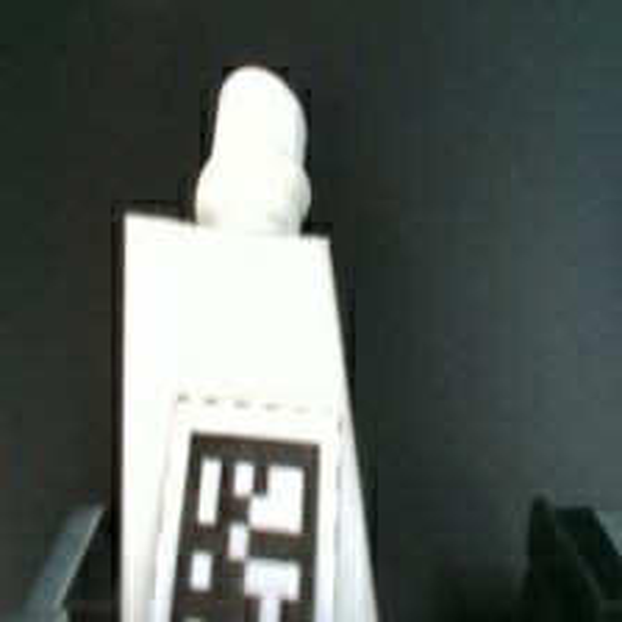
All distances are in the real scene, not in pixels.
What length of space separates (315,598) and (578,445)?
0.074 meters

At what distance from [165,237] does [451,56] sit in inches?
3.72

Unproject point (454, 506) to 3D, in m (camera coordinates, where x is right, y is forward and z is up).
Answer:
(0.031, 0.099, -0.025)

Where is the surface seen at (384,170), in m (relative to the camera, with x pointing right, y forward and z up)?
(0.019, 0.123, 0.021)

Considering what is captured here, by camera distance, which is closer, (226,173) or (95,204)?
(226,173)

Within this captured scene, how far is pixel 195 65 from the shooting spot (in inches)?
5.28

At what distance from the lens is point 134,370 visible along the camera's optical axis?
7.1 cm

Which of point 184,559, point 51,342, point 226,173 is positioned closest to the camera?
point 184,559

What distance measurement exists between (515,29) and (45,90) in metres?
0.143

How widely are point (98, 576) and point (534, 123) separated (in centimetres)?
12.5

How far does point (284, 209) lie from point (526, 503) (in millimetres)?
65

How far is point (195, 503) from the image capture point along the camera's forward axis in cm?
6.5

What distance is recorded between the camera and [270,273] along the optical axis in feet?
0.246

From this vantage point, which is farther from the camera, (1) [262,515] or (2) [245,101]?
(2) [245,101]

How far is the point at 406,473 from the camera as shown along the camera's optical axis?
0.101 meters

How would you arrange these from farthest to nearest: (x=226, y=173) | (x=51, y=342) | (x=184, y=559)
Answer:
(x=51, y=342)
(x=226, y=173)
(x=184, y=559)

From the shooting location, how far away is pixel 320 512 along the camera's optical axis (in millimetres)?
64

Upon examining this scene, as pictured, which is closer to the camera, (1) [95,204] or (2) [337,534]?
(2) [337,534]

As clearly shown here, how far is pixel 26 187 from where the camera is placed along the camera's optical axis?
12.4cm

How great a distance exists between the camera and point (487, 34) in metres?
0.135

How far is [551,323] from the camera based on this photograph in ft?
0.362

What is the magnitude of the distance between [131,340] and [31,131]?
0.084 meters

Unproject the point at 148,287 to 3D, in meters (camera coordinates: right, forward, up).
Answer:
(-0.028, 0.075, 0.002)
